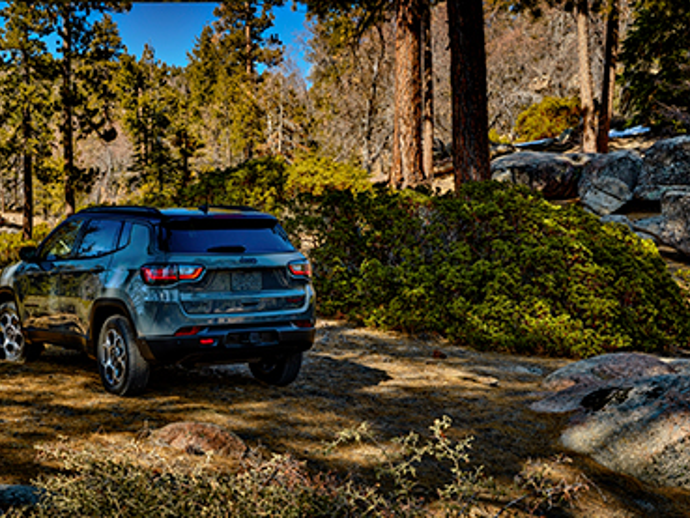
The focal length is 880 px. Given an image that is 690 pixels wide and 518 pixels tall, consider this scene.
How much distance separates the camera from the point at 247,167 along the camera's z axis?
19476 mm

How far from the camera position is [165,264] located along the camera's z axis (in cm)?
622

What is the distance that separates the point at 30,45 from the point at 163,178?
8.31 meters

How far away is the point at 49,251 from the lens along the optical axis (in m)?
7.74

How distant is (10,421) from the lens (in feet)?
19.2

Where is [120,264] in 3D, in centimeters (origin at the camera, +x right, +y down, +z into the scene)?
(-175, 4, 656)

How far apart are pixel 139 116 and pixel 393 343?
20261 millimetres

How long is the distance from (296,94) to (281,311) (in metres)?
48.9

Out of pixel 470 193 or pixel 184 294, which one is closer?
pixel 184 294

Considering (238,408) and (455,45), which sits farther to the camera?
(455,45)

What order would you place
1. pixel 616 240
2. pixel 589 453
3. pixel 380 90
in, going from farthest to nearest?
1. pixel 380 90
2. pixel 616 240
3. pixel 589 453

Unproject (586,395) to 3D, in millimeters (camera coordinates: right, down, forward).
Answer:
(1768, 1071, 7542)

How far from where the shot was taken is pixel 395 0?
17330mm

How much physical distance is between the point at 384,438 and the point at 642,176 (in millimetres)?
23564

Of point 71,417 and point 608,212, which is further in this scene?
point 608,212

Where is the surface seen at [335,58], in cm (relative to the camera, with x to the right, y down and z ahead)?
(-90, -1015, 4581)

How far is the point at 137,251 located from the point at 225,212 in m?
0.78

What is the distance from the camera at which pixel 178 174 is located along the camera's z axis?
29.8 meters

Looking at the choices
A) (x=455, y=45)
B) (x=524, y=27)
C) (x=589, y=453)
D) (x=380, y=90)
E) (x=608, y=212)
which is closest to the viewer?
(x=589, y=453)

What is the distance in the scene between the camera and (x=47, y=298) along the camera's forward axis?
7.58 metres

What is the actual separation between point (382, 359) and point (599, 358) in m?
2.08

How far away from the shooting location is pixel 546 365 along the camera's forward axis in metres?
10.1

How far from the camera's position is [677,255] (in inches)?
776
